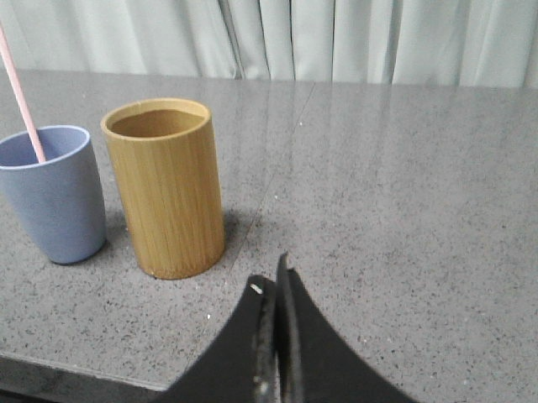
To get the cup centred in the shot as soon as possible, should the camera turn right or left?
1. left 2. right
1
Should the operator aim the camera further left or right to frame the cup in the middle?
1. right 2. left
2
